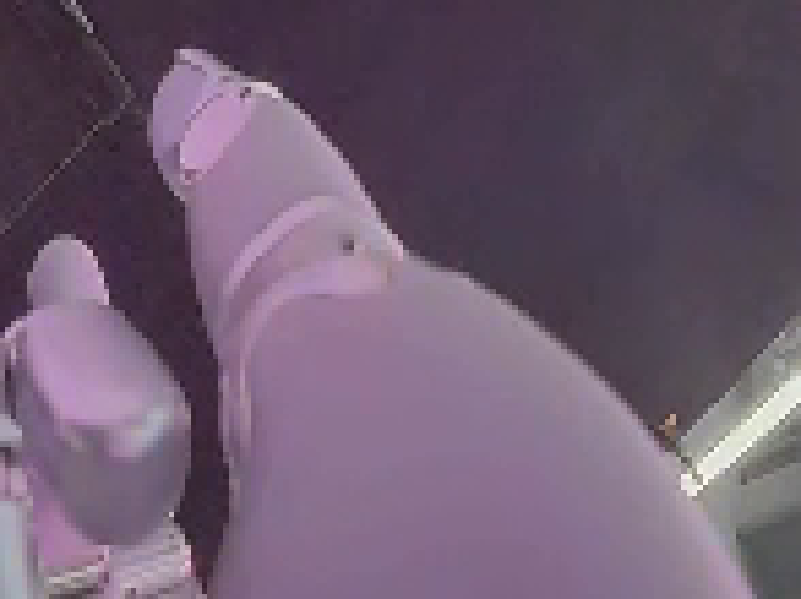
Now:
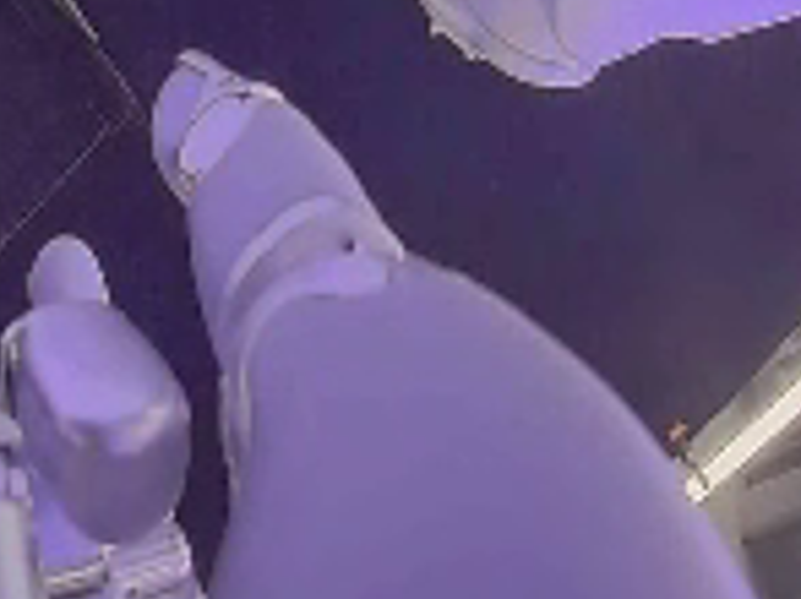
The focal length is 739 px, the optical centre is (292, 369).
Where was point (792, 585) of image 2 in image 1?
[788, 581]
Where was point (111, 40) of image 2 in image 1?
[109, 34]
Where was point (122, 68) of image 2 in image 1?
[120, 62]
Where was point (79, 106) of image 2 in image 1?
[75, 99]
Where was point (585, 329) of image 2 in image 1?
[578, 322]
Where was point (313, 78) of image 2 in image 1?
[312, 71]
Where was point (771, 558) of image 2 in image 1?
[766, 553]
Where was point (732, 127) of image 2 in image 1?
[726, 123]
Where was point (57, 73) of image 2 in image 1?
[53, 65]
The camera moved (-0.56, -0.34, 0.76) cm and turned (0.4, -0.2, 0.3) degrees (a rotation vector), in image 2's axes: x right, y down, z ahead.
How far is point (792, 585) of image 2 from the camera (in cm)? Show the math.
Match in image 1: (788, 581)
Lens distortion: too large to triangulate
Depth by eye ≈ 278.0 cm
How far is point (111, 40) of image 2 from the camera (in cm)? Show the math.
Match in image 1: (109, 34)
Lens distortion: too large to triangulate
Depth by eye ≈ 109.3 cm
